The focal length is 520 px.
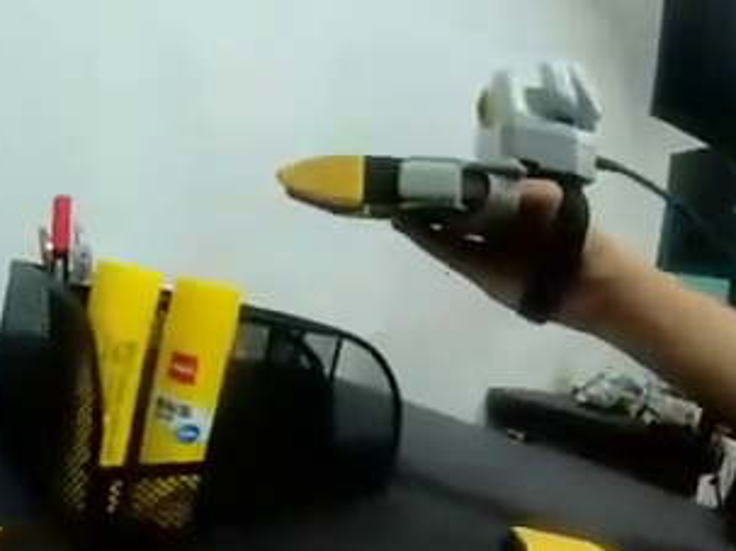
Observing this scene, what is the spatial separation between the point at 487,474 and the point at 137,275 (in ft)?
1.200

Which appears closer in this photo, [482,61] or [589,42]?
[482,61]

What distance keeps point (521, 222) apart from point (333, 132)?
23.71 inches

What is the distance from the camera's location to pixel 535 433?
4.161ft

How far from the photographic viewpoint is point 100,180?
21.65 inches

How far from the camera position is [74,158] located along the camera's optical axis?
1.704 ft

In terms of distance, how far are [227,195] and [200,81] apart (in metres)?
0.166

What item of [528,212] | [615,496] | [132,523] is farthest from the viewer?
[615,496]

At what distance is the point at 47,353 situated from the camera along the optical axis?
7.61 inches

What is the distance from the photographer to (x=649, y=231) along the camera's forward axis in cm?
223.4

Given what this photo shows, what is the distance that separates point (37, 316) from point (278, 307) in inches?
23.33

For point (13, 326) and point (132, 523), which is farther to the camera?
point (13, 326)

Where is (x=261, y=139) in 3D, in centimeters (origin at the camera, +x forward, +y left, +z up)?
(72.7, 15.1, 20.1)

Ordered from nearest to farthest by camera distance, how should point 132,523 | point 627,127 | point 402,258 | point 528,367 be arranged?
point 132,523, point 402,258, point 528,367, point 627,127

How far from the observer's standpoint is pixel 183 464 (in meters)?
0.192

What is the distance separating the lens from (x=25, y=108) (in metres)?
0.463

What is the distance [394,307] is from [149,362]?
0.823 meters

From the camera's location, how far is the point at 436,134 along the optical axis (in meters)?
1.036

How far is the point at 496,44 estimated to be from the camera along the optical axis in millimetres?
1194

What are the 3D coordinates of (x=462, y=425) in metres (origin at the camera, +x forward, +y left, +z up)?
(0.656, -0.130, -0.195)

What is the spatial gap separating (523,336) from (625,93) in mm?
1273

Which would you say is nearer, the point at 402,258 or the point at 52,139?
the point at 52,139

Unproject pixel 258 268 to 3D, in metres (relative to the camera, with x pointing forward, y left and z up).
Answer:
(0.754, 0.162, 0.011)
